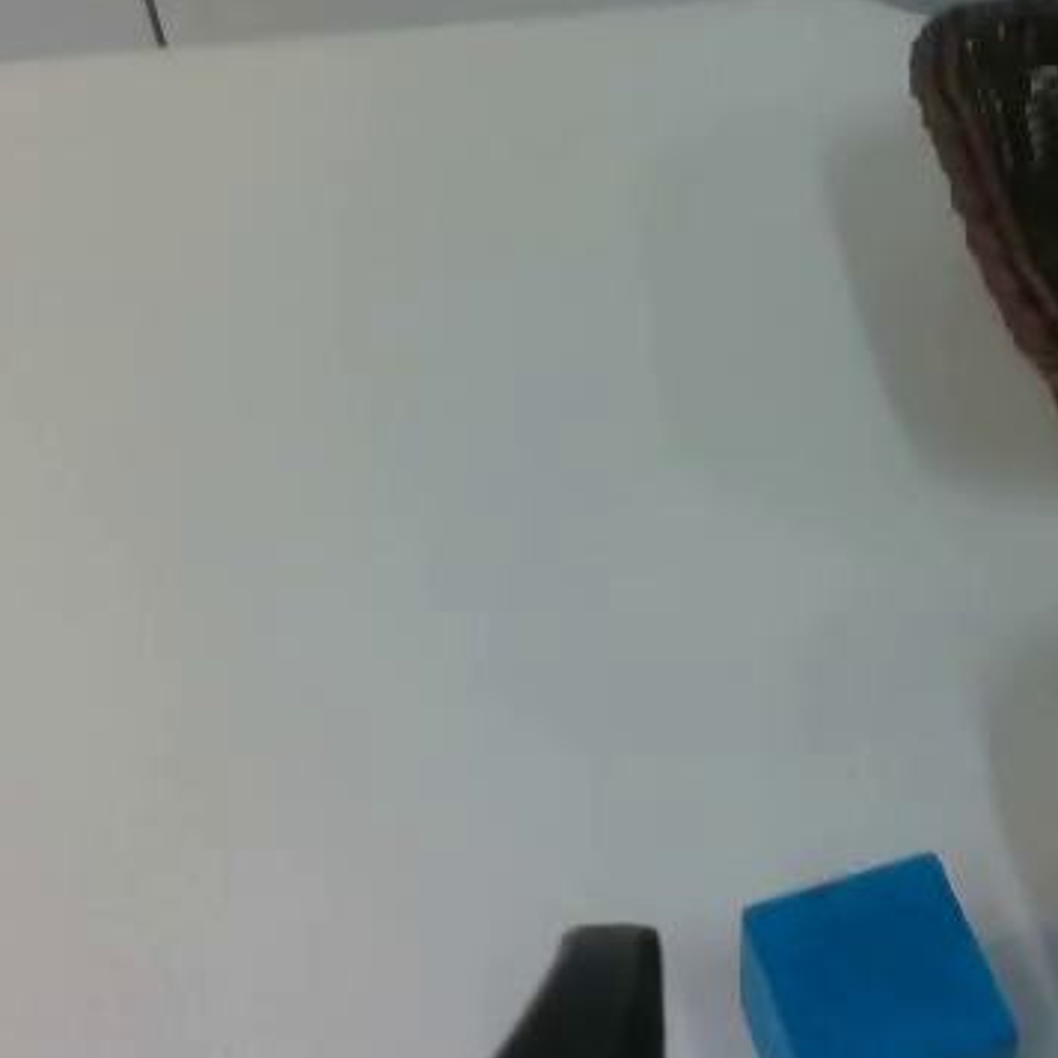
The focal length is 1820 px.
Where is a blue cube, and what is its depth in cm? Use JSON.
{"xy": [881, 1011], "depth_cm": 40.4}
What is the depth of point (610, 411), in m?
0.591
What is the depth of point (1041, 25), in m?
0.615
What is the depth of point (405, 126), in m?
0.690
